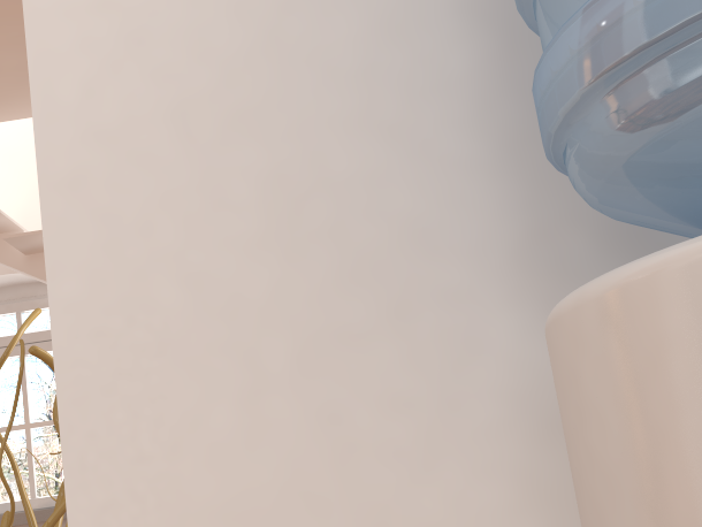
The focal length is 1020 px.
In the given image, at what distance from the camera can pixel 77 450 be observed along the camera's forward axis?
779mm

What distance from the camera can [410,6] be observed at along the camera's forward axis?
86cm

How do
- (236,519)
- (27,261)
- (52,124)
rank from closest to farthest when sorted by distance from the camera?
(236,519) → (52,124) → (27,261)

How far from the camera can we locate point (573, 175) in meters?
0.58

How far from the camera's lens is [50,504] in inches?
289

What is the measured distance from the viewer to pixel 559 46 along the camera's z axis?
1.74 feet

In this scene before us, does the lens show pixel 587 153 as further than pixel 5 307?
No

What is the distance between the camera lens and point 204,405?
0.79m

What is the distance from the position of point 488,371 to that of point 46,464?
9.01m

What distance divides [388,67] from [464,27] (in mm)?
71

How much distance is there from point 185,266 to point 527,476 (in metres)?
0.31

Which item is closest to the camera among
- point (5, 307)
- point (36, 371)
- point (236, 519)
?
point (236, 519)

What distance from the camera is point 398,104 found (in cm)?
84

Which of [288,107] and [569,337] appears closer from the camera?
[569,337]

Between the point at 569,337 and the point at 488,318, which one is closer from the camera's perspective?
the point at 569,337

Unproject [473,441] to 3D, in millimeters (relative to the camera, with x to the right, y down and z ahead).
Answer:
(93, 135, 777)

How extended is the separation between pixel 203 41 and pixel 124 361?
10.8 inches

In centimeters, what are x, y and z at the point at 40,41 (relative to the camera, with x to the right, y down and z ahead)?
(-26, -19, 86)

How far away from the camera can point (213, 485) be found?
77 centimetres

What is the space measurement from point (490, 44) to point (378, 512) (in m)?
0.39

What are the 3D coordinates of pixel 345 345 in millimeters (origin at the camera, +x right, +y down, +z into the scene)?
(-4, 64, 794)

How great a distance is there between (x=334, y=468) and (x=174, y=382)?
141 mm

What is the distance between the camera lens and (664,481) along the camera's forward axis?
44 centimetres
